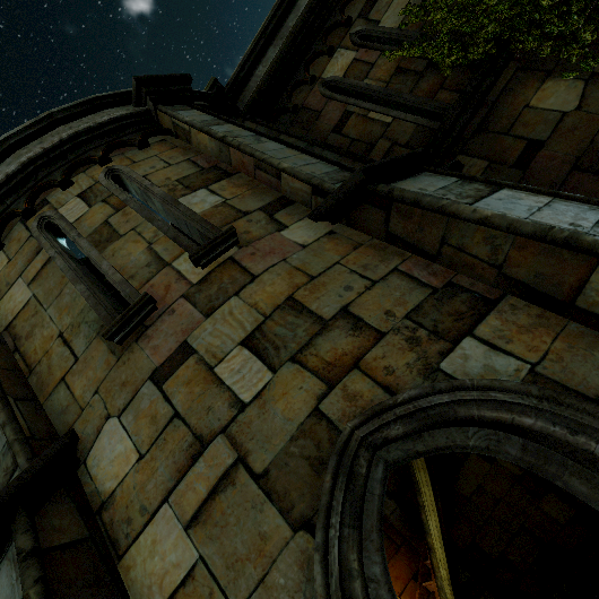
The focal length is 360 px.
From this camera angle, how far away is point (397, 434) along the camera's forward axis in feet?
6.79

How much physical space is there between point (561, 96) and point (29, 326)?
21.4ft

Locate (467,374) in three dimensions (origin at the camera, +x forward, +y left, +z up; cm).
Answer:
(223, -108, -49)

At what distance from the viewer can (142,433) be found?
9.17 ft

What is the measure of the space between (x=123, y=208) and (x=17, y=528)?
10.9 feet

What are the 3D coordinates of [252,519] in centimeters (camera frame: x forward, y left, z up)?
(211, 28, -131)

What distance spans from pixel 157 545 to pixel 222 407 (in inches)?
37.0

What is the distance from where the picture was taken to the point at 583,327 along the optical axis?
2384mm

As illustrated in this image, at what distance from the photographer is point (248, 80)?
7.26 m

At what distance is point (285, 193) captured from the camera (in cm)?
427

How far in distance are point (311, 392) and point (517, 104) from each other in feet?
15.0

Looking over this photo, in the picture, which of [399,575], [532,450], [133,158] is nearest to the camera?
[532,450]

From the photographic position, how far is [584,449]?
1781mm

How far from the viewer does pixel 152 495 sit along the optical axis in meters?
2.52

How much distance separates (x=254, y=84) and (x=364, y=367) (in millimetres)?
6649

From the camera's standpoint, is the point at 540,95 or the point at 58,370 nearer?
the point at 58,370

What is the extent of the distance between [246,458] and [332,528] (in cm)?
71

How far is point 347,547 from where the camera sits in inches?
71.6

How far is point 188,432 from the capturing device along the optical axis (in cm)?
260

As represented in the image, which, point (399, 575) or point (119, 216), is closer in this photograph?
point (119, 216)

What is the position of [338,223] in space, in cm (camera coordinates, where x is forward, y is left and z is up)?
(379, -42, 78)

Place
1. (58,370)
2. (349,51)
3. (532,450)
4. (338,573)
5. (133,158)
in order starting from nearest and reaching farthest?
(338,573) → (532,450) → (58,370) → (133,158) → (349,51)

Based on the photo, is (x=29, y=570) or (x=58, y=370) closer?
(x=29, y=570)
